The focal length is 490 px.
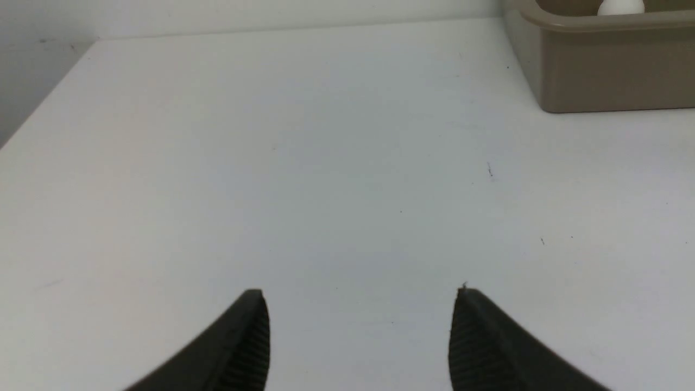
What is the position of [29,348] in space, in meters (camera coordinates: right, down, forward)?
(-0.180, 0.083, 0.276)

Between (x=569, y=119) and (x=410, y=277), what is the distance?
21.5 cm

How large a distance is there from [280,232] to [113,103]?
0.818ft

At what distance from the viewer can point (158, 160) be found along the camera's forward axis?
0.40 metres

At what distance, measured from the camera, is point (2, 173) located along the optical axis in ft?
1.30

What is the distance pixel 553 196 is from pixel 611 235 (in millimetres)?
46

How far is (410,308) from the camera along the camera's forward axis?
0.930ft

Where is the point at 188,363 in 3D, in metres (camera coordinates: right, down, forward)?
(-0.027, 0.027, 0.082)

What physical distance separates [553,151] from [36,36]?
22.68 inches

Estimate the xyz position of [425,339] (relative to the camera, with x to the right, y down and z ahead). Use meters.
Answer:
(0.042, 0.076, 0.269)

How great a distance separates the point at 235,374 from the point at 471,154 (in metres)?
0.32

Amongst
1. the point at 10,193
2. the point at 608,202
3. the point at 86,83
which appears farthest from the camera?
the point at 86,83

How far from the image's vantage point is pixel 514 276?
0.974 feet

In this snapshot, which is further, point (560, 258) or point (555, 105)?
point (555, 105)

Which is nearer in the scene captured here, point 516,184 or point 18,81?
point 516,184

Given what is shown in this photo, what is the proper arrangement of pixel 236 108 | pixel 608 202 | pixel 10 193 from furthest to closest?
pixel 236 108 > pixel 10 193 > pixel 608 202

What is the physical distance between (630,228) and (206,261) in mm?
275

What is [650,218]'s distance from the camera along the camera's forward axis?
32.4 centimetres

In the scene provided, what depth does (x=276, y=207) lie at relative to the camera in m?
0.35

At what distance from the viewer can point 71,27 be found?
0.56 meters

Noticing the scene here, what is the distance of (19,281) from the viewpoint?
312 mm

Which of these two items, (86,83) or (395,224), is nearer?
(395,224)

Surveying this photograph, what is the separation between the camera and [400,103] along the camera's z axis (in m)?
0.44
